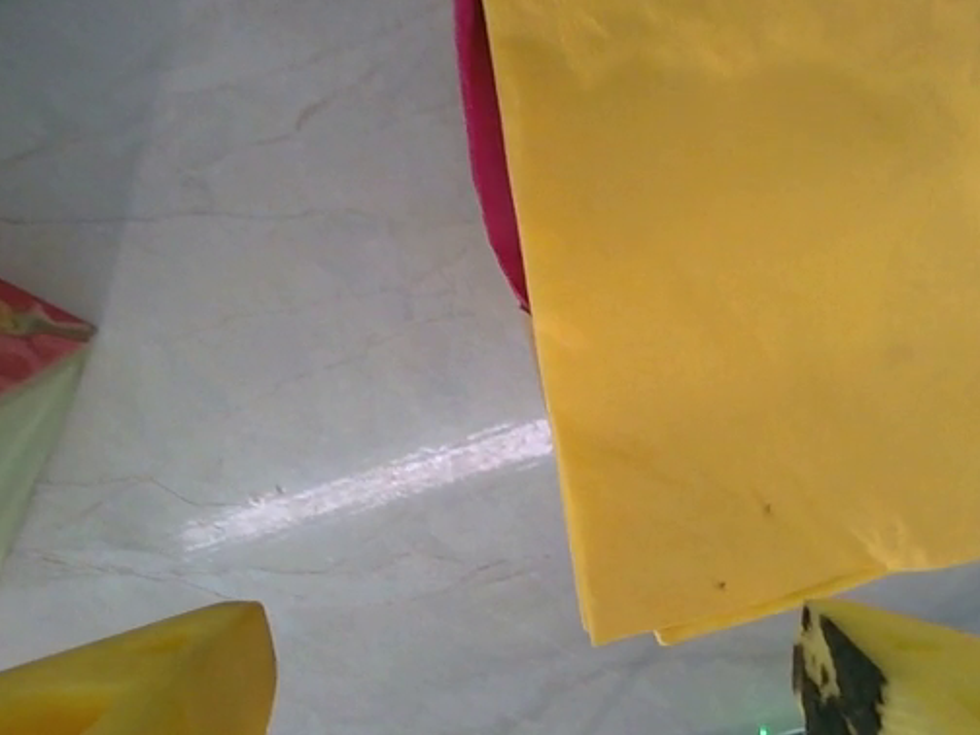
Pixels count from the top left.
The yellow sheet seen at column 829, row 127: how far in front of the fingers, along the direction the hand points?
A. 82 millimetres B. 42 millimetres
A
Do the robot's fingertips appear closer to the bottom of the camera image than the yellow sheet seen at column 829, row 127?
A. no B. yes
B
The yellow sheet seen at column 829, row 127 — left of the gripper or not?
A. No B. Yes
A
